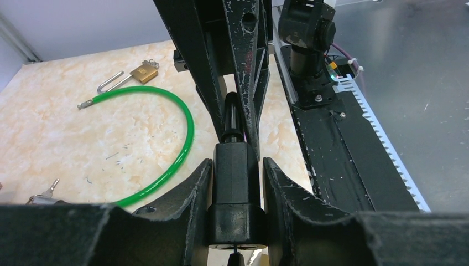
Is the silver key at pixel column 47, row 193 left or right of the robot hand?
left
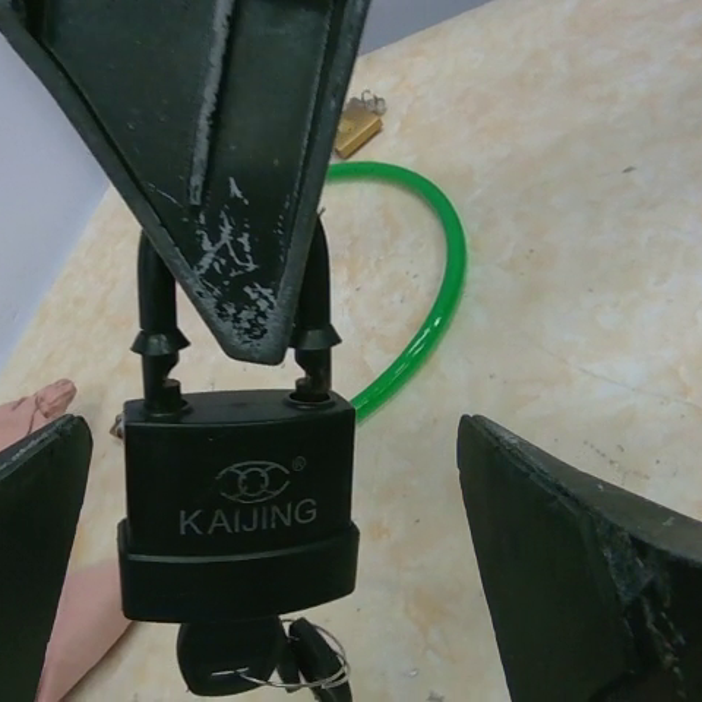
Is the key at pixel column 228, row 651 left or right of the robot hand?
left
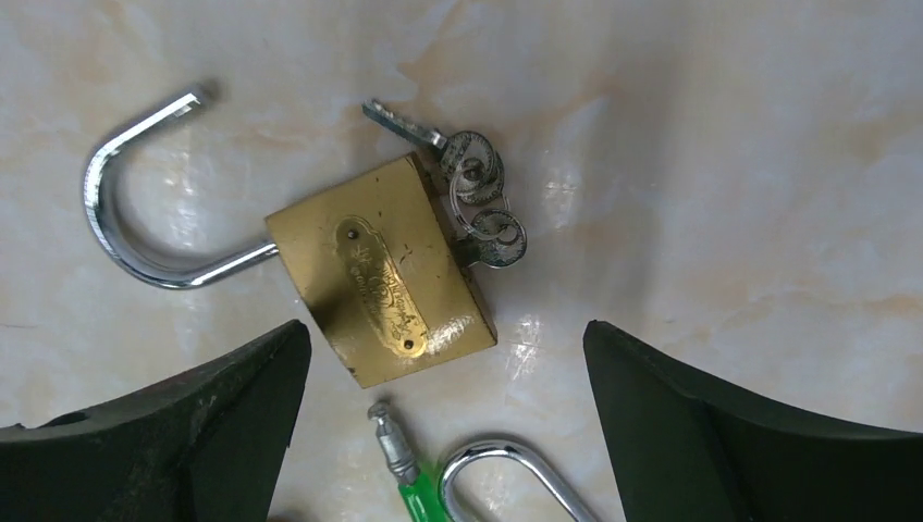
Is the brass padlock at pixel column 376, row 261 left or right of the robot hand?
left
